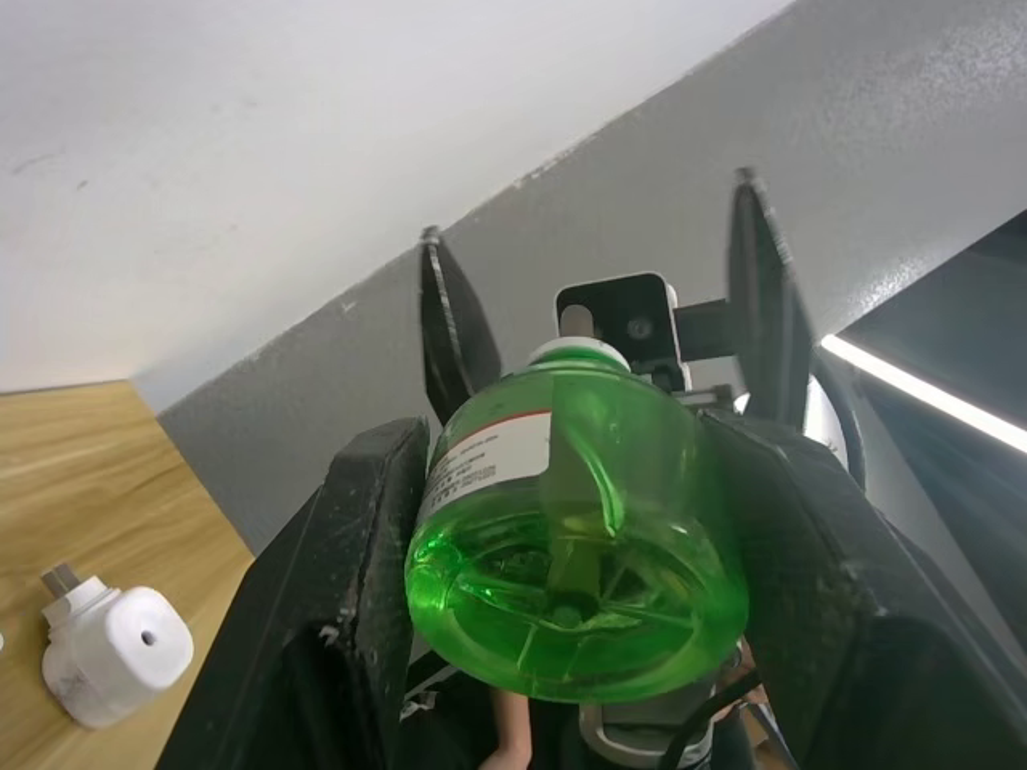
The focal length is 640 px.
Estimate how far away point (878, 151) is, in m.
0.741
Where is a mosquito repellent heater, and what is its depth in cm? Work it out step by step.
Position in the image: (113, 650)
Opposite edges: (115, 723), (119, 590)
Size in pixels = √((119 − 115)² + (723 − 590)²) = 133 px
True size ≈ 6.8 cm
Distance from the camera = focal length × true size / size in pixels = 640 × 6.8 / 133 = 32.7 cm
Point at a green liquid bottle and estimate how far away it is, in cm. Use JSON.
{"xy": [565, 543], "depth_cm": 7.3}
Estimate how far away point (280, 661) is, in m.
0.057
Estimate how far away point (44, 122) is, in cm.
25.2
